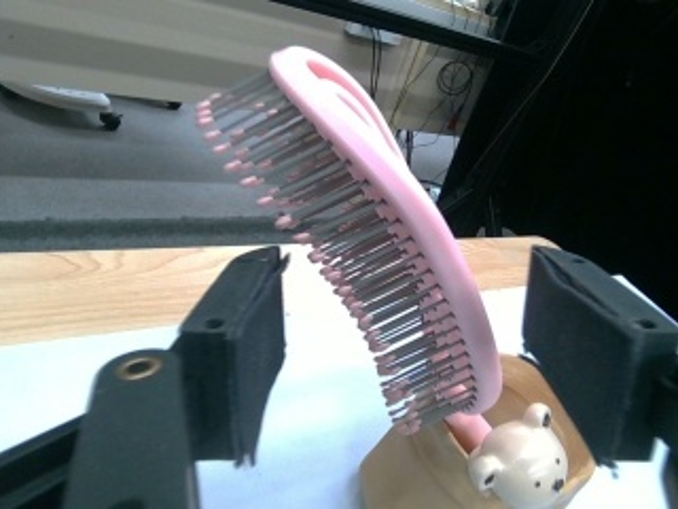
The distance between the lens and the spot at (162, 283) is 0.32 metres.
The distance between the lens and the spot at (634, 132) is 1.22 metres.
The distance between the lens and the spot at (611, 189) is 1.29 metres.
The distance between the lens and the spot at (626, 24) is 1.15 metres.
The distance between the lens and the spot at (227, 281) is 0.09 metres.
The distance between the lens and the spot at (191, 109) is 1.98 metres.
